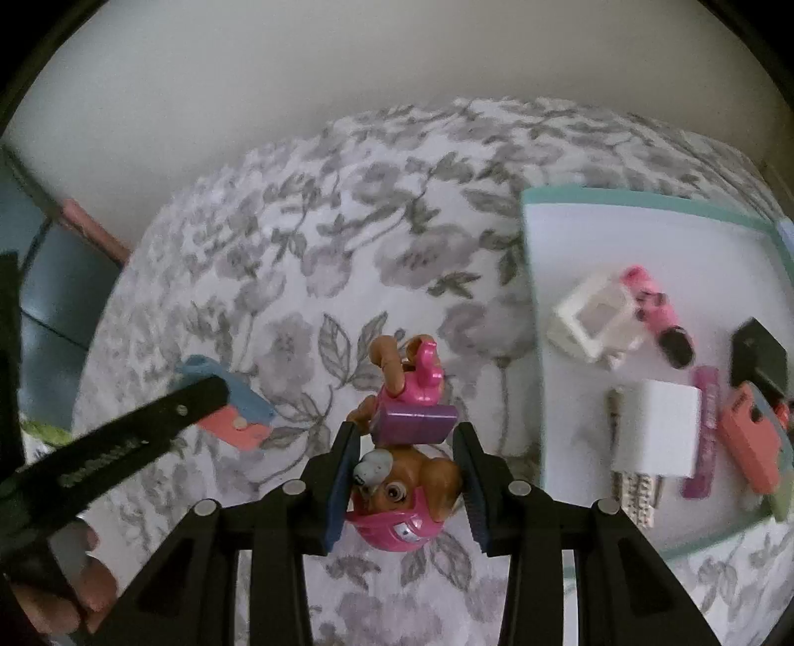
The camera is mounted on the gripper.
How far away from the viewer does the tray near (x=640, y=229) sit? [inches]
about 6.7 inches
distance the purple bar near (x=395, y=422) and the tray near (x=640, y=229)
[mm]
about 233 millimeters
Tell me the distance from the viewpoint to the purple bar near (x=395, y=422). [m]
about 0.098 meters
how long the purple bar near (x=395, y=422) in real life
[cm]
about 2.8 centimeters
